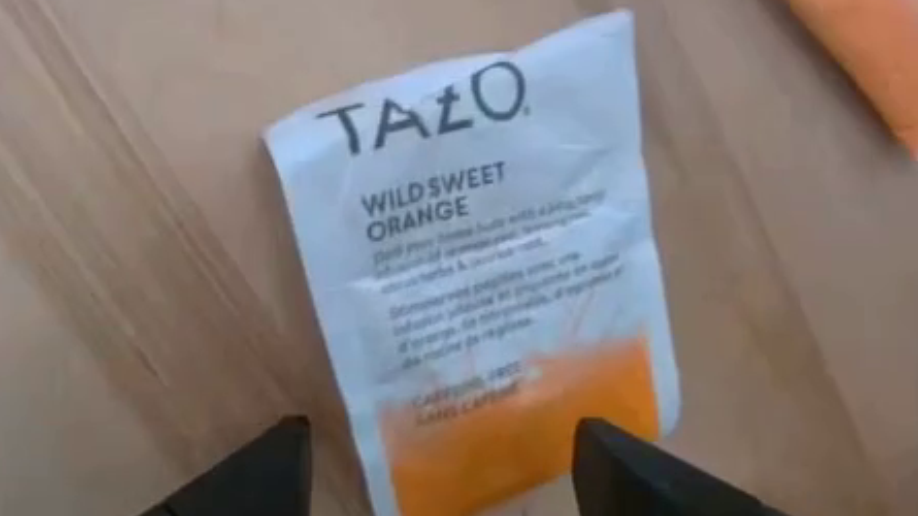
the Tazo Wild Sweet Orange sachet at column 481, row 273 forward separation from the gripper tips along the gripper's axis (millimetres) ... 12
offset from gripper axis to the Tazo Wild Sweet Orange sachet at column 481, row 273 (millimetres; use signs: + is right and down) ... [5, -26]
